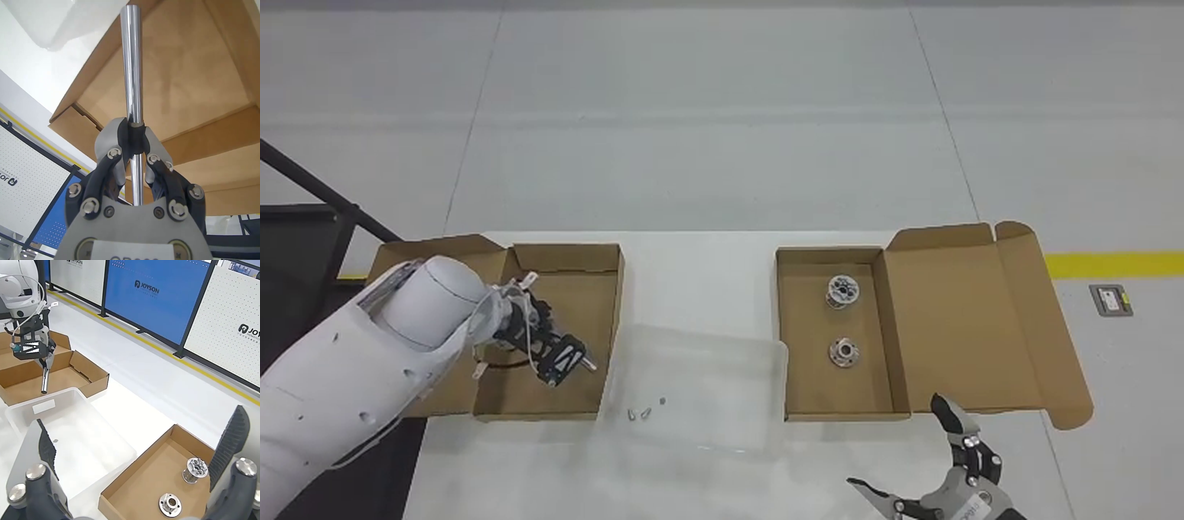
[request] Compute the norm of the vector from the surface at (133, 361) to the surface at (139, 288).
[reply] 0.97 meters
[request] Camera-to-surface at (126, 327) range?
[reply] 2.74 meters
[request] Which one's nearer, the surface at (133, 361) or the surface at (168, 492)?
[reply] the surface at (168, 492)
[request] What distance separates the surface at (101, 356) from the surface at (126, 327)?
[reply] 0.89 meters
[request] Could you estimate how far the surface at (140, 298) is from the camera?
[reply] 2.37 meters
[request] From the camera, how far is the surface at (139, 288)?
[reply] 2.33 meters
